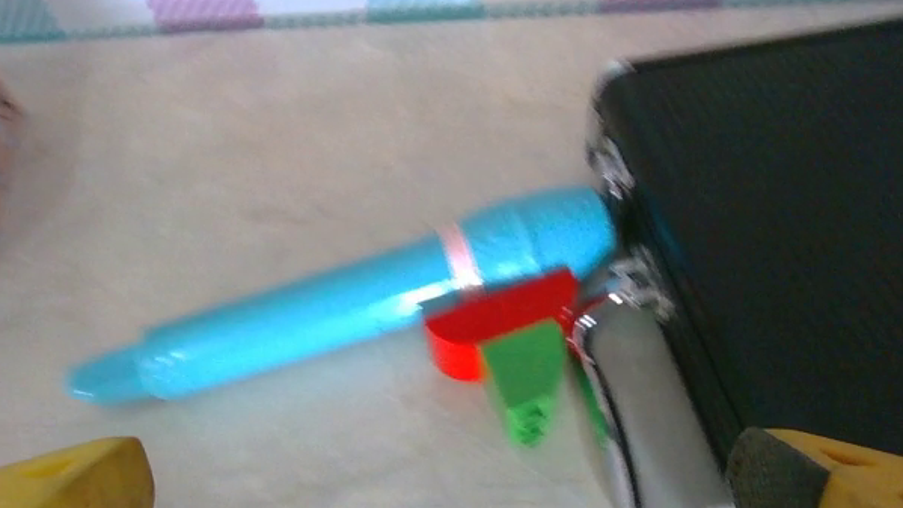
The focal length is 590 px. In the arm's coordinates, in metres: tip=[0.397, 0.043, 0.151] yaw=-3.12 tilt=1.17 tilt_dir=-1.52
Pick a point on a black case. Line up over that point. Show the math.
Black case: at (789, 228)
Spot straight below the gripper: below the picture
Offset right in the picture ≈ 0.114 m
Offset up in the picture ≈ 0.102 m
Picture right, in the arm's axes = (cos(yaw), sin(yaw)) = (cos(-3.12), sin(-3.12)) = (-1.000, -0.022)
Picture up, in the arm's axes = (-sin(yaw), cos(yaw)) = (0.022, -1.000)
Move = offset right · picture right + offset up · picture up = 0.114 · (-1.000, -0.022) + 0.102 · (0.022, -1.000) = (-0.112, -0.105) m
Target = tip + move = (0.397, 0.043) + (-0.112, -0.105) = (0.285, -0.062) m
Length of the move = √((-0.112)² + (-0.105)²) = 0.154 m
Lined up before moving (within 0.02 m)? 0.154 ≥ 0.02, so no
